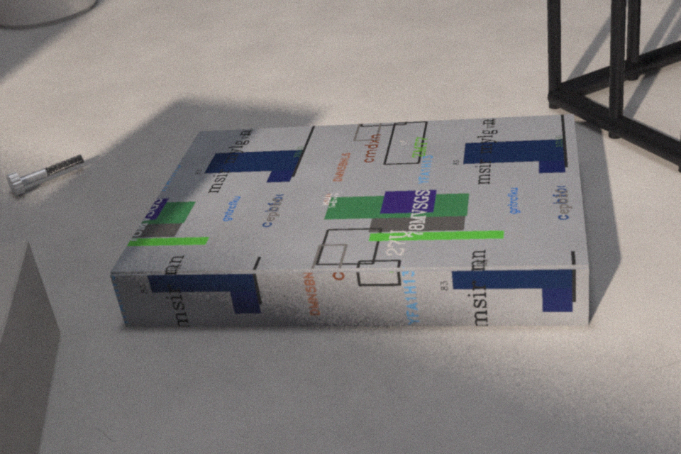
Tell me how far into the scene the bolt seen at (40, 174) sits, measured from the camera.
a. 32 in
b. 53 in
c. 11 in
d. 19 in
d. 19 in
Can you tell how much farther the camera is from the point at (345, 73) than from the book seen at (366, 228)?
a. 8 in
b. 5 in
a. 8 in
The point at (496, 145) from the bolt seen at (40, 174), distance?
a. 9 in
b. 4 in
a. 9 in
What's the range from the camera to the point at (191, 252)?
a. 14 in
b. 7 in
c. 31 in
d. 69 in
a. 14 in
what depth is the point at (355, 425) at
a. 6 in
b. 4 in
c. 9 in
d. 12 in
d. 12 in
